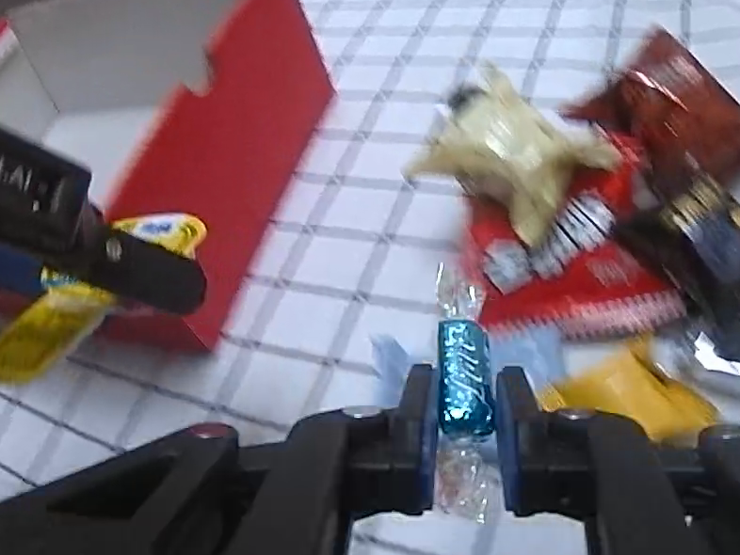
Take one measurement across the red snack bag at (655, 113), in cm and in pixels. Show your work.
True size ≈ 7.5 cm
Edges: (617, 74), (724, 184)
Apparent size = sqrt((724 - 617)^2 + (184 - 74)^2) = 153 px
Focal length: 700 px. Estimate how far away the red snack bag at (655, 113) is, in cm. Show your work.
Distance from the camera = focal length * true size / apparent size = 700 * 7.5 / 153 = 34.3 cm
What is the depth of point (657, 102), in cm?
32.1
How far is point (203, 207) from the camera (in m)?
0.325
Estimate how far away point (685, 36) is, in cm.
43.2
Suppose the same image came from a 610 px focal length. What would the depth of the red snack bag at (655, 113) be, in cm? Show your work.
Distance from the camera = focal length * true size / apparent size = 610 * 7.5 / 153 = 29.9 cm
